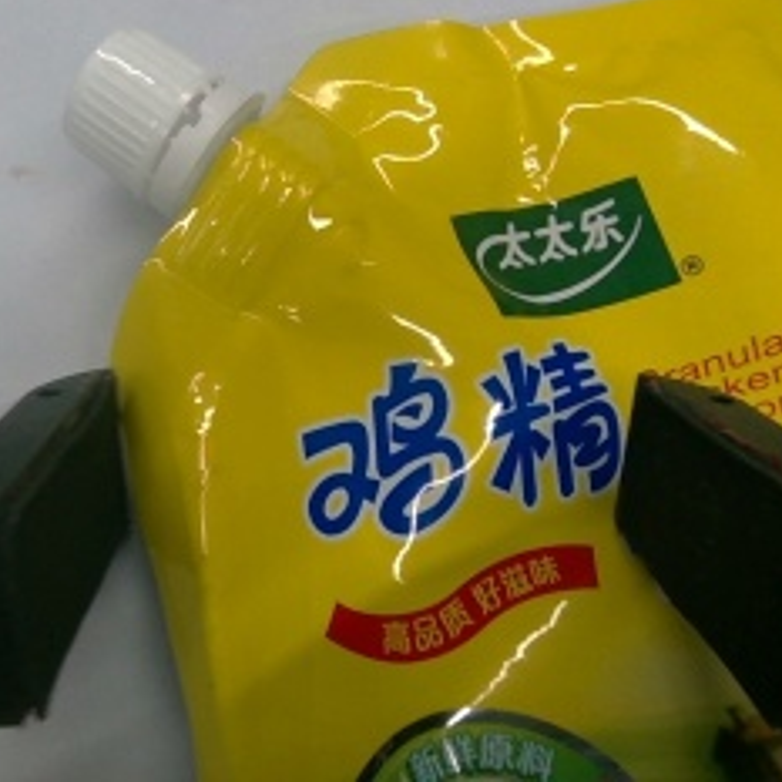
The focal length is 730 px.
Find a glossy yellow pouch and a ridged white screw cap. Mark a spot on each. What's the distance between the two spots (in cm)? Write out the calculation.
Glossy yellow pouch: at (531, 414), depth ≈ 10.2 cm
Ridged white screw cap: at (139, 109), depth ≈ 10.1 cm
Gap in the image plane ≈ 6.9 cm
Depth gap = 10.2 − 10.1 = 0.1 cm
Total distance = √(gap in the image plane² + depth gap²) = √(6.9² + 0.1²) = 6.9 cm
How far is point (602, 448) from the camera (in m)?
0.103
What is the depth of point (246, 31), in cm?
13.3
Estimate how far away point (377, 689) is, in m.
0.090
